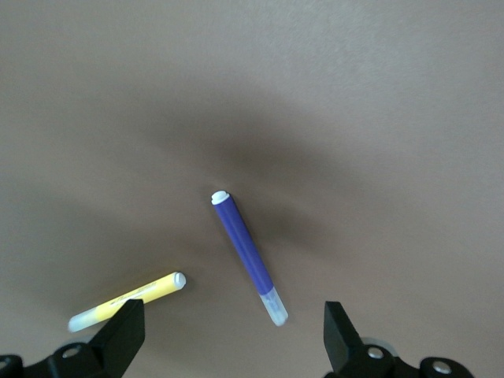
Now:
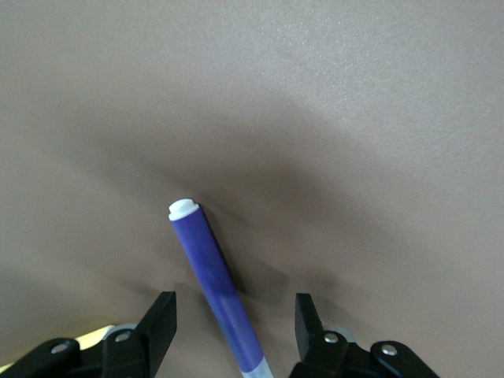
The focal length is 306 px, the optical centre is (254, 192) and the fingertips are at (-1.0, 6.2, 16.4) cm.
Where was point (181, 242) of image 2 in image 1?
[220, 218]
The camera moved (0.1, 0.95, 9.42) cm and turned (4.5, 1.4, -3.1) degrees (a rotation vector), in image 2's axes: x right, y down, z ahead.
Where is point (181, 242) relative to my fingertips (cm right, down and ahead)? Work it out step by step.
Same point in image 1: (220, 218)
Lens distortion: small
Corrected for the turn = (220, 218) rotated by (-4.5, -1.4, 3.1) degrees = (210, 240)
Parallax in x = 210 - 181 = 29 px
Pixels from centre = 210 - 254 = -44 px
Depth = (focal length * move right - pixels from centre * move ahead) / parallax = (306 * 0.1 - (-44) * 9.42) / 29 = (30.6 - (-414.48)) / 29 = 445.08 / 29 = 15.3 cm
Right of the camera = (x - centre x) * depth / focal length = (181 - 254) * 15.3 / 306 = -3.7 cm
Down from the camera = (y - centre y) * depth / focal length = (242 - 192) * 15.3 / 306 = 2.5 cm
Offset = (right, down, depth) - fingertips = (-3.7, 2.5, 15.3) - (-1.0, 6.2, 16.4) = (-2.7, -3.7, -1.1) cm
Between the fingers? no
